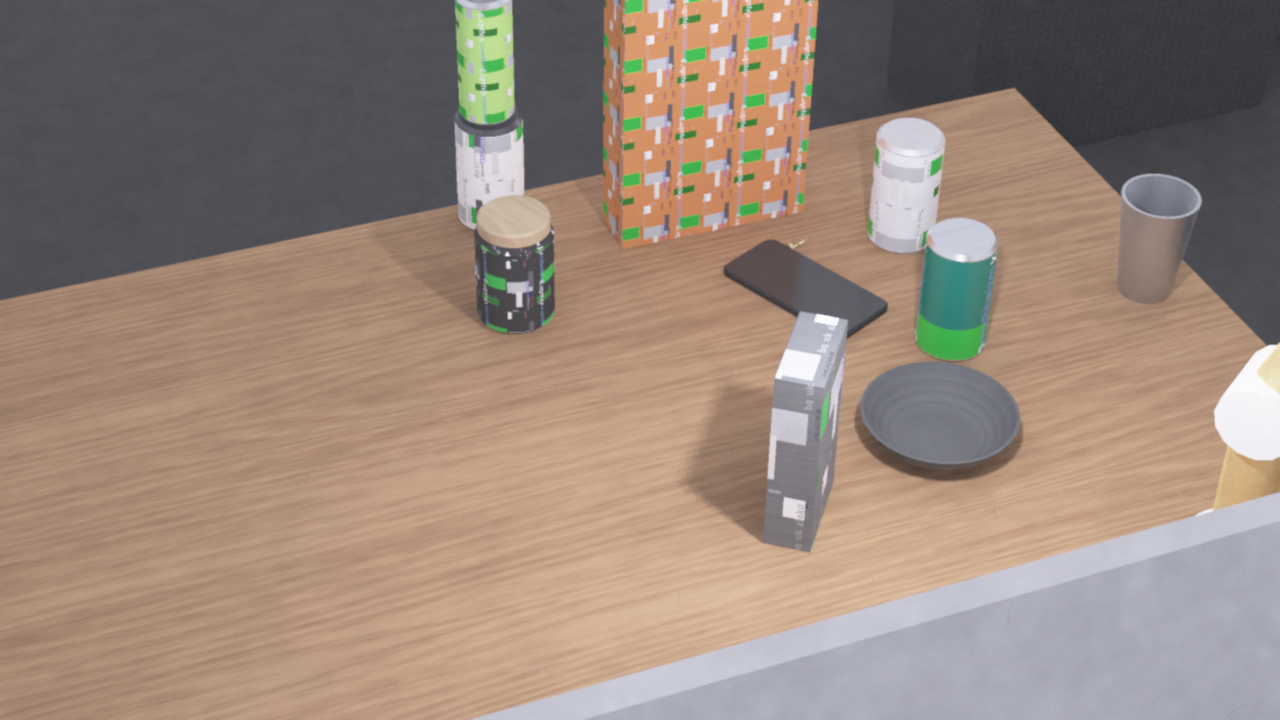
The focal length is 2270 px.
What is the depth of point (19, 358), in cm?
209.1
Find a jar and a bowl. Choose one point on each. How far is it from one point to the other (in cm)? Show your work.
Jar: pixel (514, 264), depth ~ 207.2 cm
Bowl: pixel (940, 415), depth ~ 204.0 cm
Difference across the image ~ 40.9 cm
Depth difference = 207.2 - 204.0 = 3.2 cm
Straight-line distance = sqrt(difference across the image**2 + depth difference**2) = sqrt(40.9**2 + 3.2**2) = 41.0 cm
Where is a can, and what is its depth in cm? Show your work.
Location: (956, 289)
Edge pixels: (947, 360), (965, 219)
Size in pixels = sqrt((965 - 947)**2 + (360 - 219)**2) = 142 px
Actual size ~ 13.3 cm
Depth = focal length * actual size / size in pixels = 2270 * 13.3 / 142 = 212.6 cm
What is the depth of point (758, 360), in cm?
210.4
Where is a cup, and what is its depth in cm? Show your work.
Location: (1154, 235)
Edge pixels: (1155, 303), (1162, 174)
Size in pixels = sqrt((1162 - 1155)**2 + (303 - 174)**2) = 129 px
Actual size ~ 12.3 cm
Depth = focal length * actual size / size in pixels = 2270 * 12.3 / 129 = 216.4 cm
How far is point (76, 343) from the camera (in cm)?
210.9
